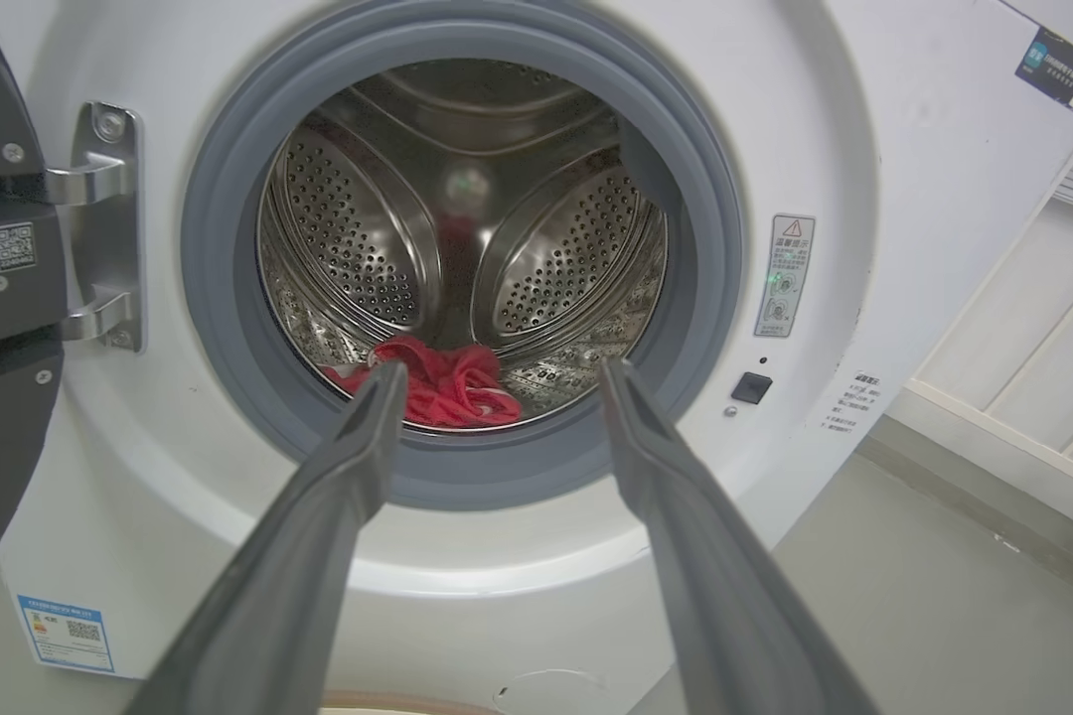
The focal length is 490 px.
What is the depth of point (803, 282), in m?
0.31
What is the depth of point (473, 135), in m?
0.60
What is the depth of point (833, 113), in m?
0.26
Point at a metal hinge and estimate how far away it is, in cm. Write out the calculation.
Location: (92, 187)
Opposite edges: (90, 102), (96, 337)
Size in pixels = √((96 − 90)² + (337 − 102)²) = 235 px
Real size ≈ 12.3 cm
Depth = focal length × real size ÷ size in pixels = 490 × 12.3 ÷ 235 = 25.6 cm
